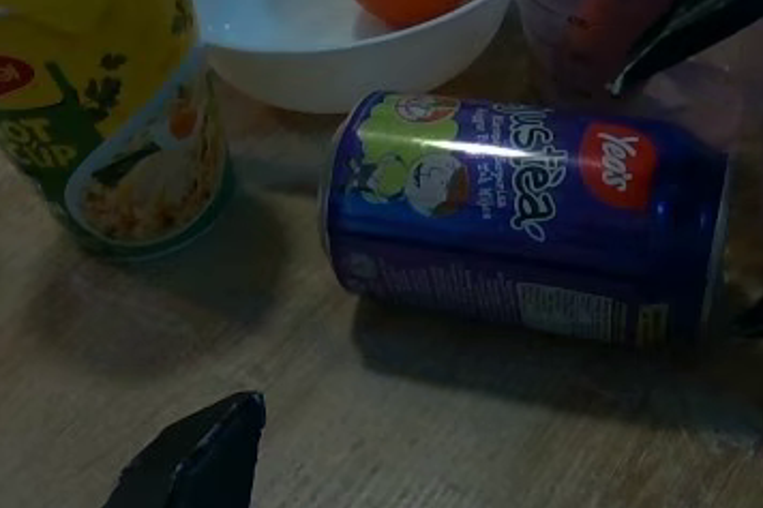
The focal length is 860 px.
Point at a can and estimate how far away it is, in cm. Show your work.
Pixel: (547, 219)
Edge pixels: (322, 192), (724, 242)
Span in pixels = √((724 − 322)² + (242 − 192)²) = 405 px
Physical span ≈ 11.6 cm
Distance from the camera = focal length × physical span ÷ span in pixels = 860 × 11.6 ÷ 405 = 24.6 cm
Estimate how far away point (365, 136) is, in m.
0.256
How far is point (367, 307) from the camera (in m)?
0.282
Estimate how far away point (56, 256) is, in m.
0.317
